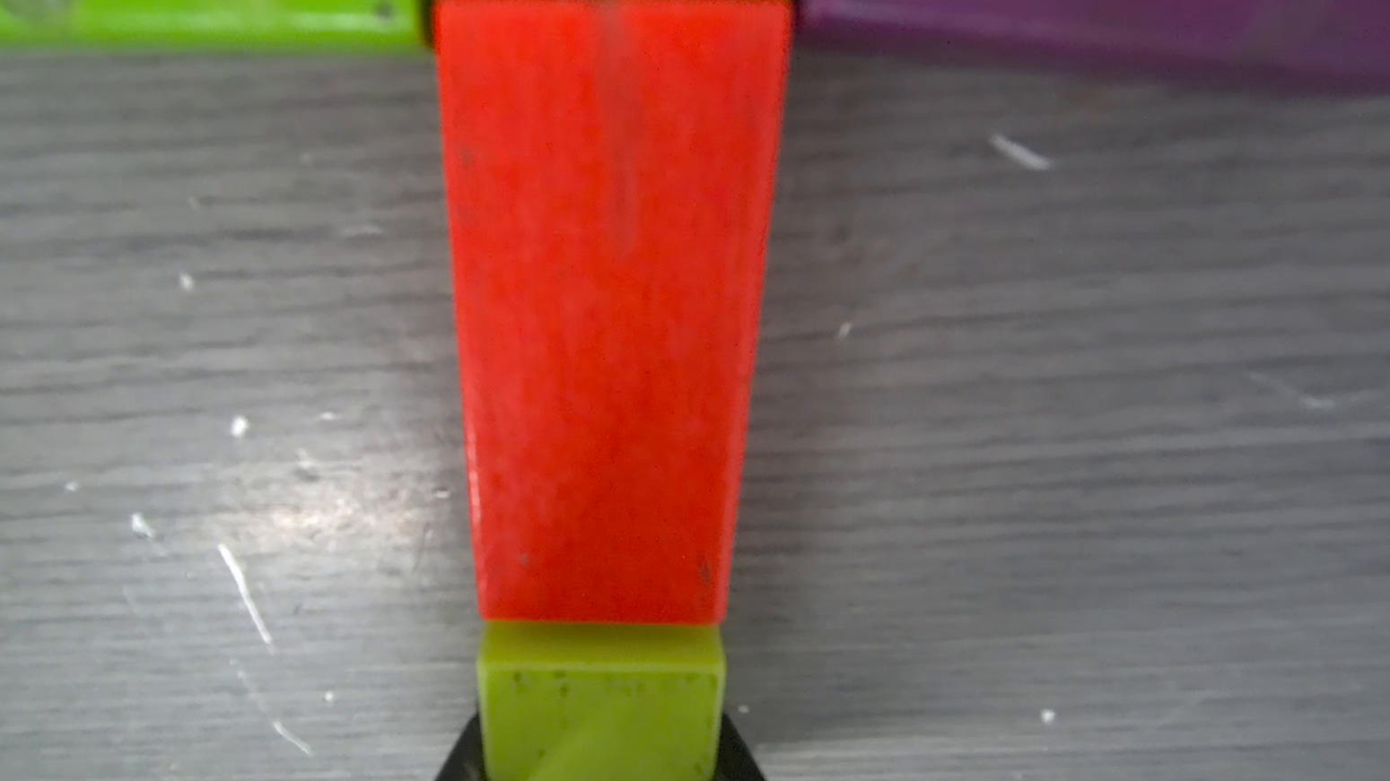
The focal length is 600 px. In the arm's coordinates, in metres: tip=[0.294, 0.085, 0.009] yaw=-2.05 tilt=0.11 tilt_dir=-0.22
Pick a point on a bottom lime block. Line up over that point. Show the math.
Bottom lime block: at (605, 695)
Where the gripper would land: (614, 740)
Error right in the image: about -0.001 m
Error up in the image: about 0.026 m
Image right, in the arm's axes = (cos(yaw), sin(yaw)) = (cos(-2.05), sin(-2.05)) = (-0.461, -0.887)
Image up, in the arm's axes = (-sin(yaw), cos(yaw)) = (0.887, -0.461)
Move = error right * image right + error up * image up = -0.001 * (-0.461, -0.887) + 0.026 * (0.887, -0.461) = (0.024, -0.011) m
New position = tip + move = (0.294, 0.085) + (0.024, -0.011) = (0.318, 0.074) m
Distance to move = sqrt(0.024^2 + (-0.011)^2) = 0.026 m
Lined up before the move (within 0.02 m)? 0.026 >= 0.02, so no
